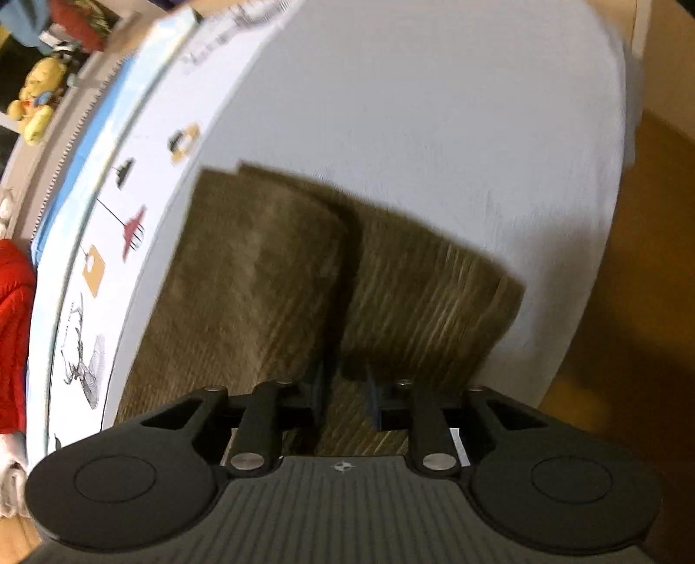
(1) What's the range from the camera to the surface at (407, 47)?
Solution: 221 millimetres.
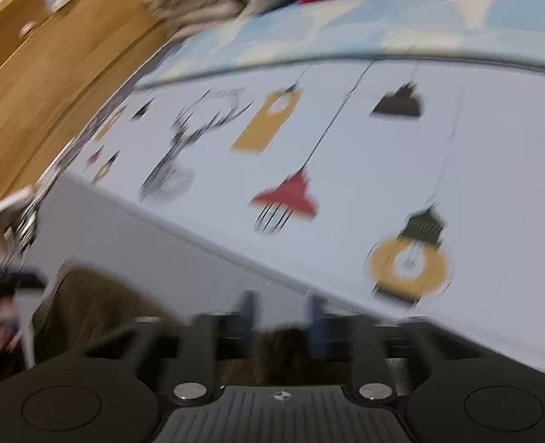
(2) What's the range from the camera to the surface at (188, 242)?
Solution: 355 millimetres.
